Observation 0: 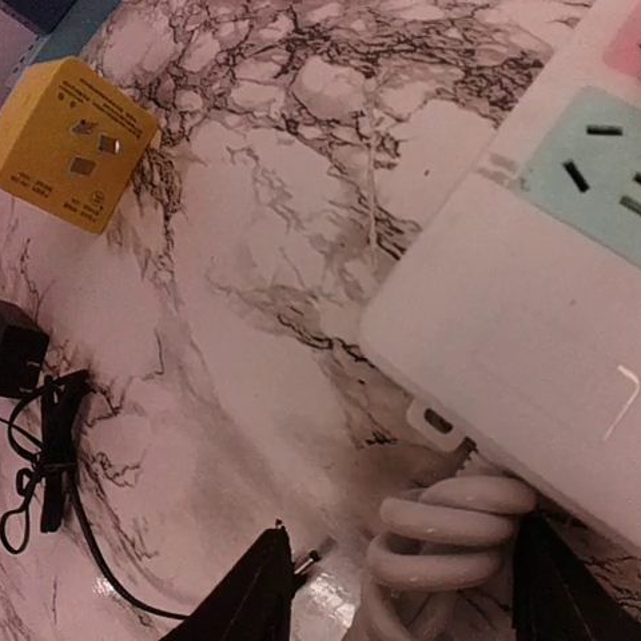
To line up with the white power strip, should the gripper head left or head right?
right
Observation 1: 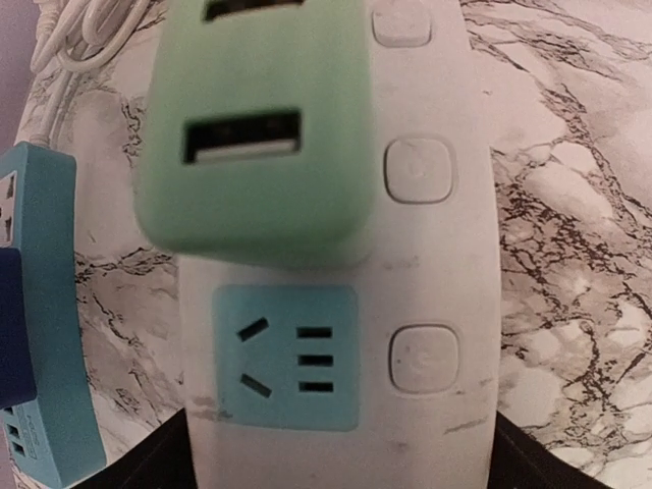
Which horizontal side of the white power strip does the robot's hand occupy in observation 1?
left
